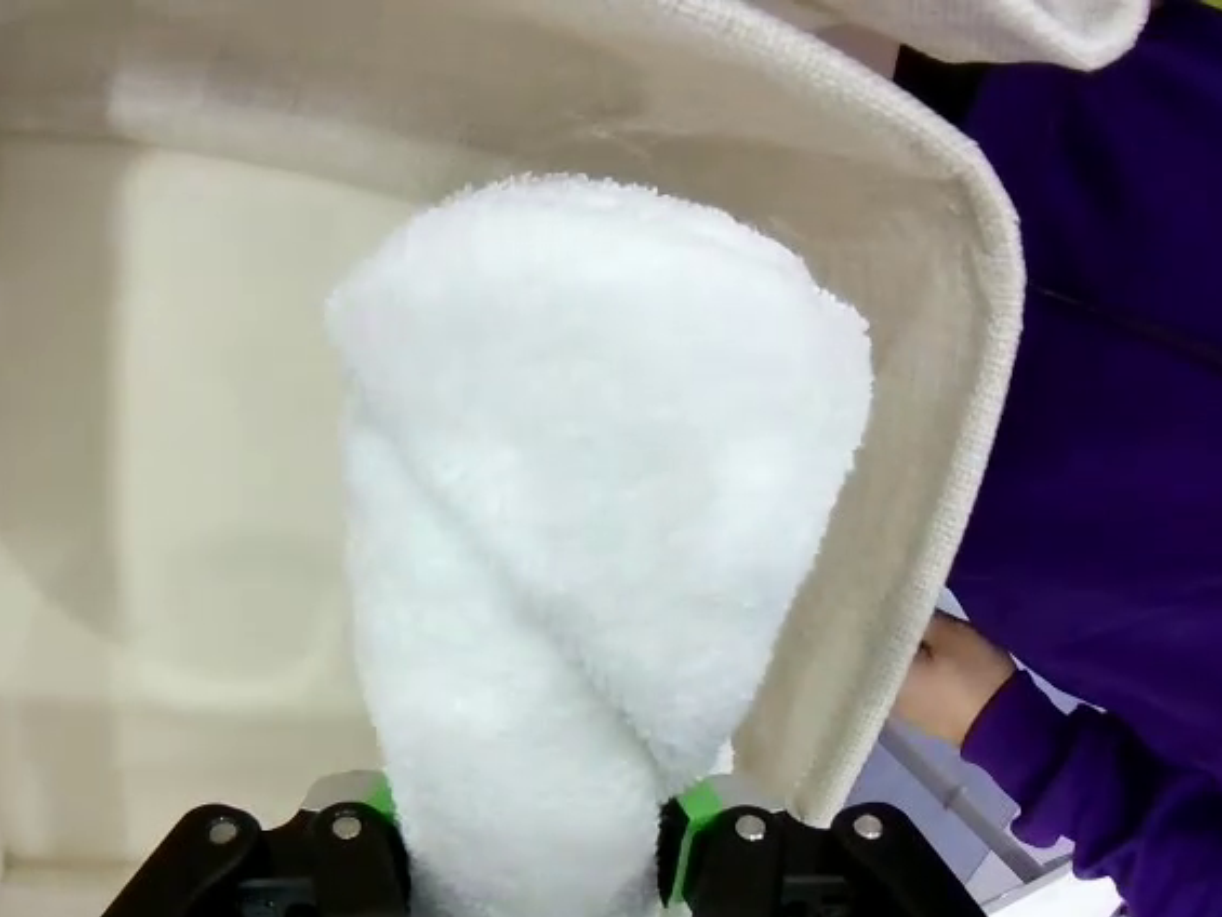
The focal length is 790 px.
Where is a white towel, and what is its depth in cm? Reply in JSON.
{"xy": [582, 543], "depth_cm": 9.4}
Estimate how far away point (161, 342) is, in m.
0.175
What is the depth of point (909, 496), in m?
0.142
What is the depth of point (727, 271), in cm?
8.6
